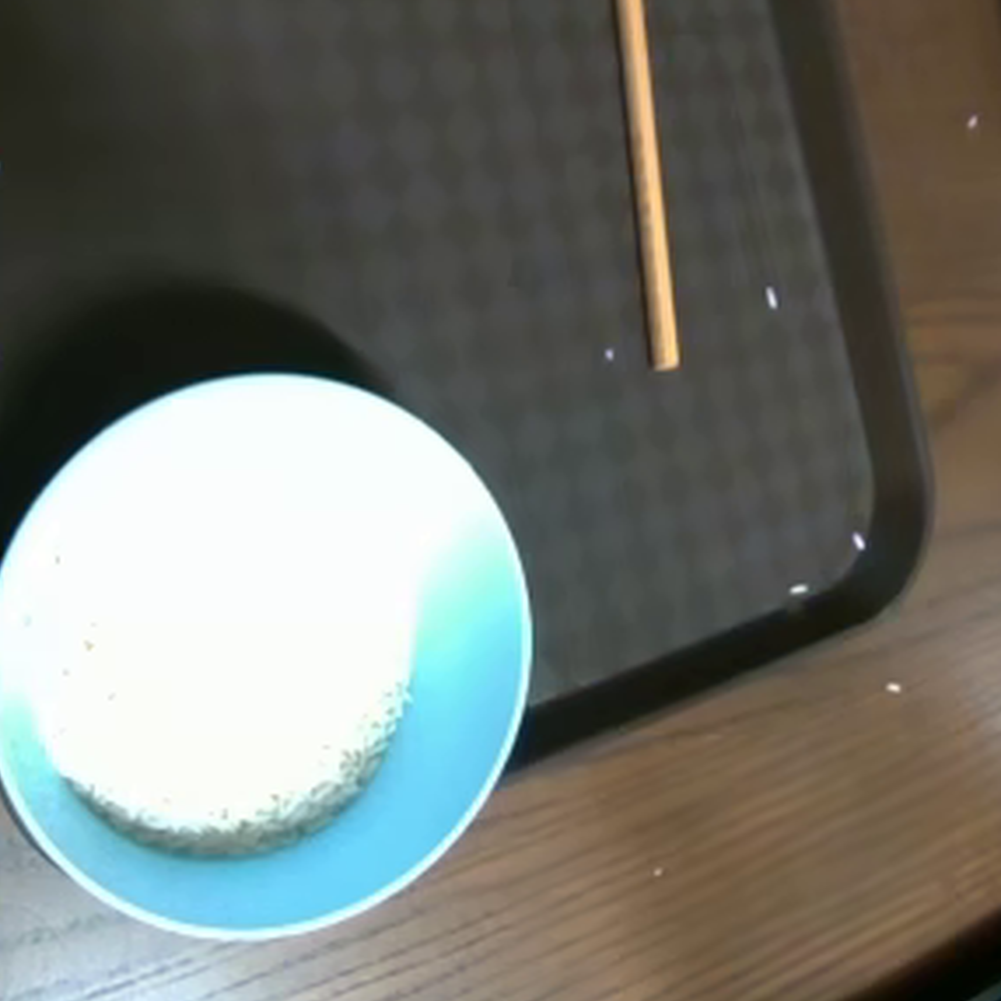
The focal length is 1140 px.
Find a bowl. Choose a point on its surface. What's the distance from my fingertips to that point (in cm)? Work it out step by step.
Where the fingertips would meet: at (505, 873), depth ≈ 9.5 cm
Bowl: at (271, 509), depth ≈ 27.5 cm
Ahead = object depth − fingertip depth = 27.5 − 9.5 = 18.0 cm
Right of the fingertips ≈ -5.8 cm
Down from the fingertips ≈ -2.4 cm
Total distance = √(ahead² + right² + down²) = √(18.0² + (-5.8)² + (-2.4)²) = 19.1 cm
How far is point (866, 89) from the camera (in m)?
0.410
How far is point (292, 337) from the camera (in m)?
0.296
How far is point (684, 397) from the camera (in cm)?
35.7
